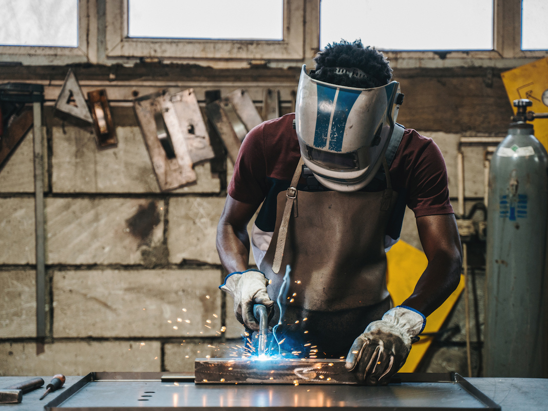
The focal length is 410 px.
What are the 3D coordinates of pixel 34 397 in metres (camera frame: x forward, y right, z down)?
(1.13, -0.66, 0.53)

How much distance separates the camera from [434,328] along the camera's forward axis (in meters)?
2.47

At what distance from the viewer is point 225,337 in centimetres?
256

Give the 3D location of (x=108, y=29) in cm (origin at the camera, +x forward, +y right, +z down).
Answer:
(262, -106, -113)

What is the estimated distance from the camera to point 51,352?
2549 mm

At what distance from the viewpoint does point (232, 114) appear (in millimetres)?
2533

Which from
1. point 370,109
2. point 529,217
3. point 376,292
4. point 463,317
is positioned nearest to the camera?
point 370,109

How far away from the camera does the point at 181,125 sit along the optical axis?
256 cm

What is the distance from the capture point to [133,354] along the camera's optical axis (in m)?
2.55

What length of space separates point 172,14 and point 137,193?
1.20 m

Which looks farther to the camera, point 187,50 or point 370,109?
point 187,50

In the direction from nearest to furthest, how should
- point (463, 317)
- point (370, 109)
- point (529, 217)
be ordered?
point (370, 109) < point (529, 217) < point (463, 317)

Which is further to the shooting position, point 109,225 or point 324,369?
point 109,225

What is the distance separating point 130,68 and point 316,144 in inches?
72.3

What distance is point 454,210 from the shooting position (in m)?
2.57

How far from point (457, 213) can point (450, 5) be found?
1404 mm

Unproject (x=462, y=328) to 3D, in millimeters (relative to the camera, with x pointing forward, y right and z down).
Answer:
(2513, 1176, 764)

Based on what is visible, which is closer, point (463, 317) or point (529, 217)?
point (529, 217)

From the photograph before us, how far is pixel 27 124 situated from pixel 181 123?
930 millimetres

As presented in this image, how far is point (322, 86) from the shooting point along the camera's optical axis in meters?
1.16

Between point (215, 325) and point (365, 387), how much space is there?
1.53m

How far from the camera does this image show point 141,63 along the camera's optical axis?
2571 mm

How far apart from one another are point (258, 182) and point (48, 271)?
175 centimetres
